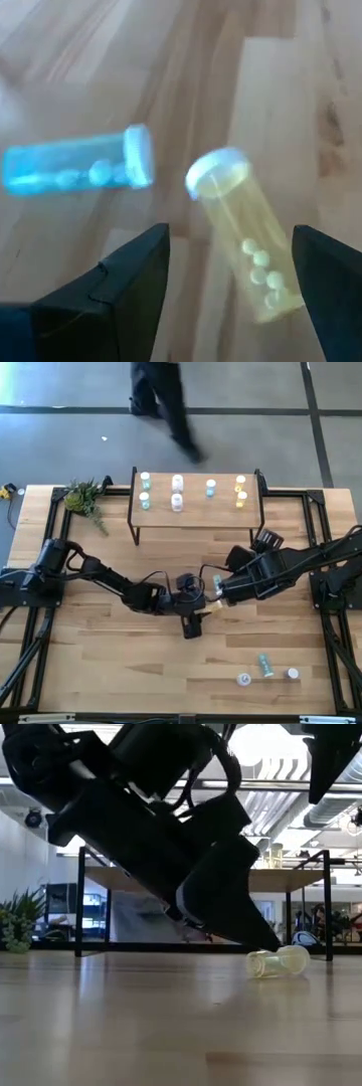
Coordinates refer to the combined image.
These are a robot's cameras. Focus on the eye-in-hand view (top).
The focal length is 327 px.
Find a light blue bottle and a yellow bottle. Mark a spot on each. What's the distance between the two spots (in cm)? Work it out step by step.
Light blue bottle: at (76, 170), depth ≈ 14.7 cm
Yellow bottle: at (247, 247), depth ≈ 13.2 cm
Gap across the image ≈ 8.2 cm
Depth gap = 14.7 − 13.2 = 1.5 cm
Straight-line distance = √(gap across the image² + depth gap²) = √(8.2² + 1.5²) = 8.3 cm
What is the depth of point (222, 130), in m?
0.17
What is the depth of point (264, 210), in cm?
13.9
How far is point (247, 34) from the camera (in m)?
0.21
